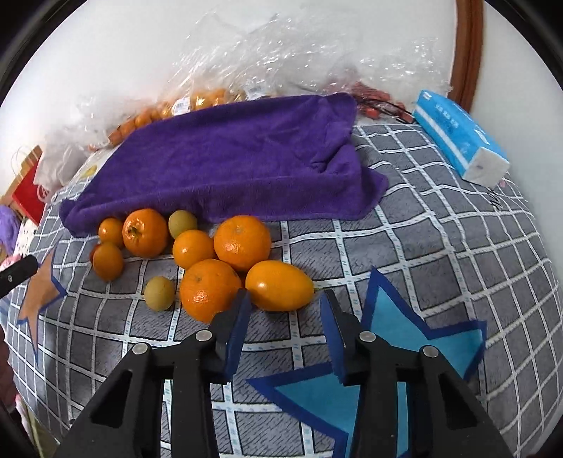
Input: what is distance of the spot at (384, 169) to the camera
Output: 7.8 inches
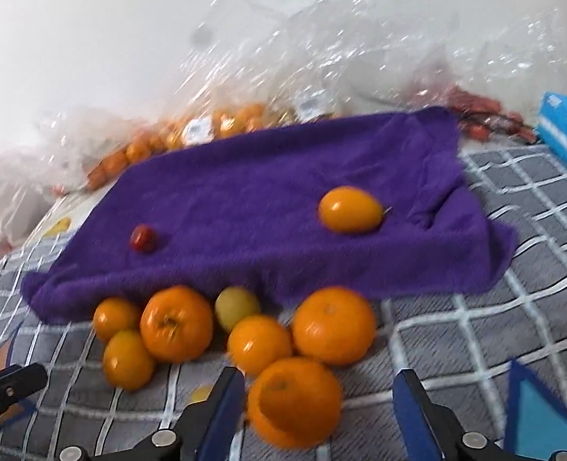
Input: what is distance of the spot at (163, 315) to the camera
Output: 6.4 inches
